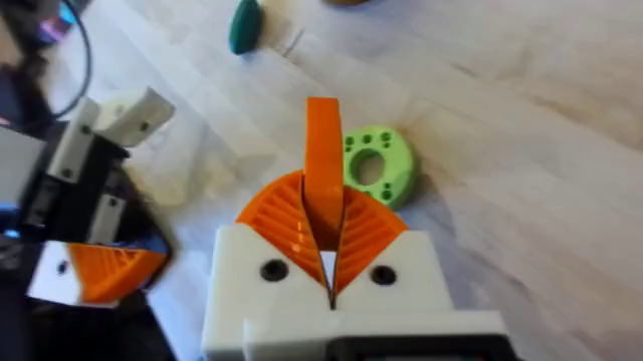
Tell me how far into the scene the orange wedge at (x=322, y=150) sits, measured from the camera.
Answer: Roughly 18.3 centimetres.
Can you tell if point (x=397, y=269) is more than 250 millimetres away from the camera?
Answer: No.
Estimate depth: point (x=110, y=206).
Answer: Roughly 32.1 centimetres.
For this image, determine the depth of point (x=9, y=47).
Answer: Roughly 124.4 centimetres.
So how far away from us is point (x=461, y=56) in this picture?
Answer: Roughly 36.1 centimetres.
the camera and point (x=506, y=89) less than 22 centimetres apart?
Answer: No.
